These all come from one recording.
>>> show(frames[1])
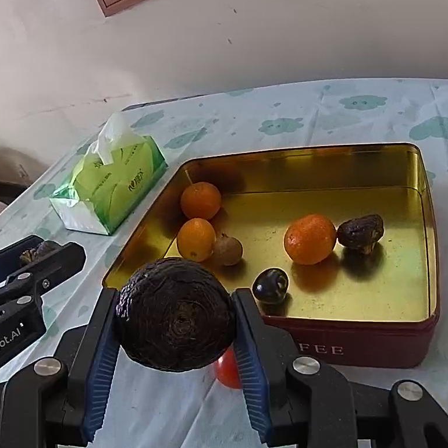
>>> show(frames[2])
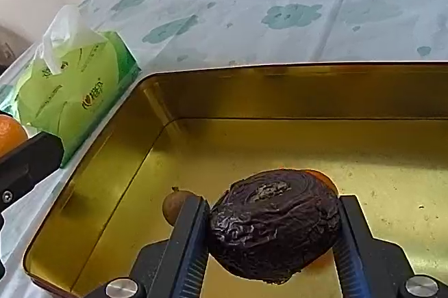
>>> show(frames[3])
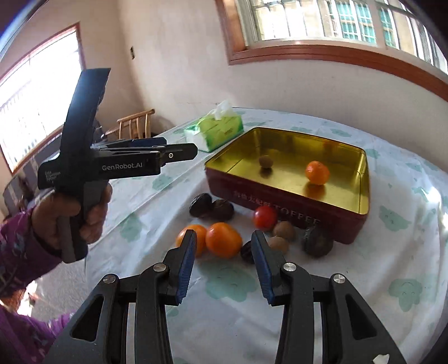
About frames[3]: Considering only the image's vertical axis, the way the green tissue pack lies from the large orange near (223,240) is up.
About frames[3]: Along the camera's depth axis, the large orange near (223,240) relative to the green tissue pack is closer.
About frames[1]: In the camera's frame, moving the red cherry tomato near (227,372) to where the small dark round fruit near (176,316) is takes 0.032 m to the left, 0.068 m up and 0.098 m back.
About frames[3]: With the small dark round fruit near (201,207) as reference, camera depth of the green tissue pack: farther.
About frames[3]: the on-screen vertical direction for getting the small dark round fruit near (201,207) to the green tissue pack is up
